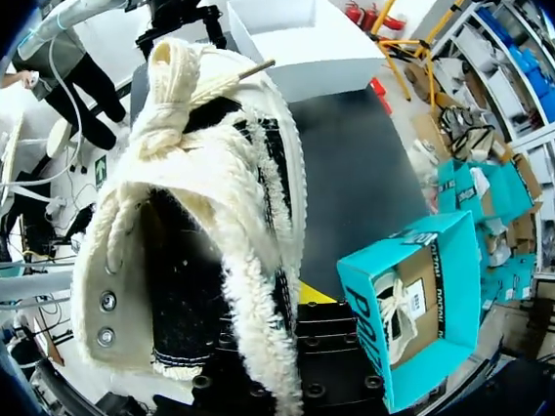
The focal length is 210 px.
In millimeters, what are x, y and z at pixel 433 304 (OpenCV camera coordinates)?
(426, 268, 404)

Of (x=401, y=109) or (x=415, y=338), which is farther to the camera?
(x=401, y=109)

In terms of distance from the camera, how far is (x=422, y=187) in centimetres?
119.3

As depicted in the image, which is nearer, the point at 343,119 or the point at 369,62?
the point at 369,62

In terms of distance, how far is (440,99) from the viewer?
128.0 centimetres

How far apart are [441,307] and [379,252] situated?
326mm

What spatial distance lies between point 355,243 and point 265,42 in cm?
49.1

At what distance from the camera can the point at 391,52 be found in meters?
1.363

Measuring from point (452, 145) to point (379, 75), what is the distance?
2.781ft

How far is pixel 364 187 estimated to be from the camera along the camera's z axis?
44.3 cm

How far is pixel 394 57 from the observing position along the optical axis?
4.489 ft

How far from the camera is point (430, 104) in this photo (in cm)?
132.8

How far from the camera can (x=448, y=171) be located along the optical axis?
99.3 cm

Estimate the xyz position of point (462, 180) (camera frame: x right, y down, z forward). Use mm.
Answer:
(1101, -173, 856)

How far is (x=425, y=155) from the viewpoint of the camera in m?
1.213

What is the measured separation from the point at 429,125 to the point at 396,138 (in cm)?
127.5

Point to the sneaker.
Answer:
(192, 223)

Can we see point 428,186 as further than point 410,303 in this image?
Yes
